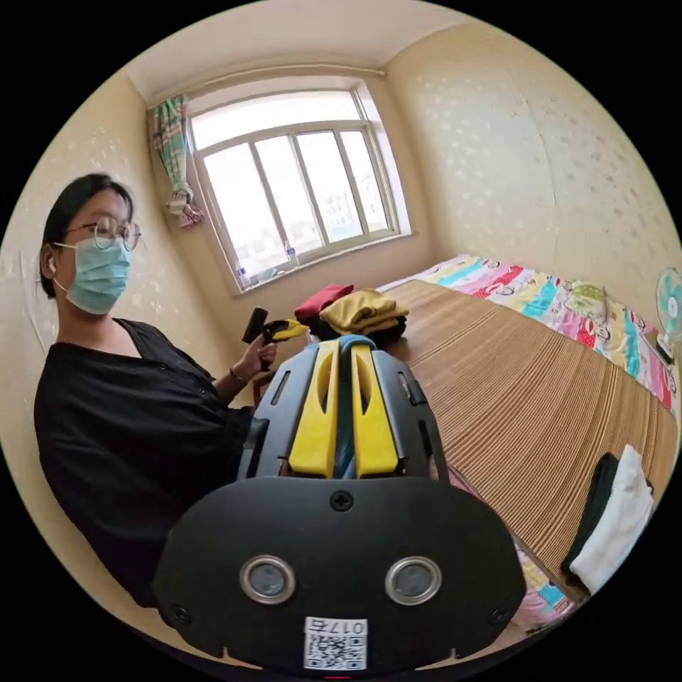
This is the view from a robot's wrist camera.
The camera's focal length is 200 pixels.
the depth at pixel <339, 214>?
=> 1.78 metres
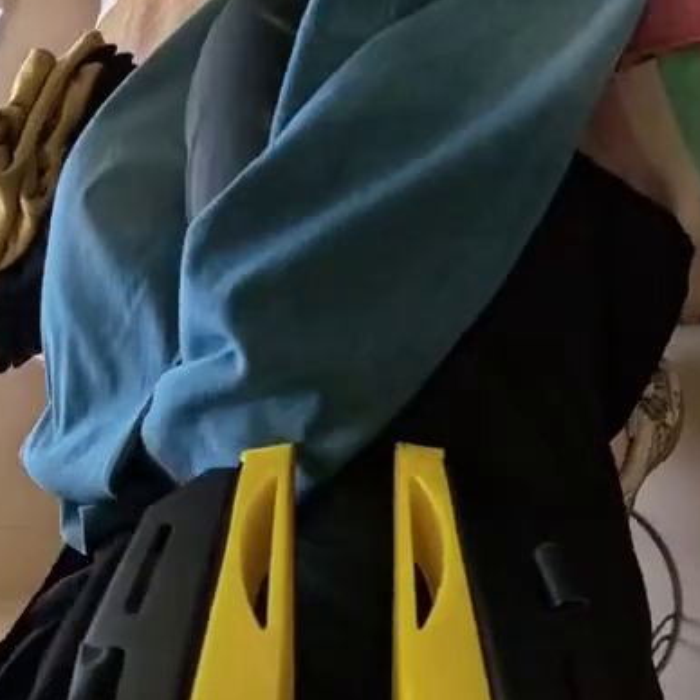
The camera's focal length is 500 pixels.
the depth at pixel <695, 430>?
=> 0.63 metres
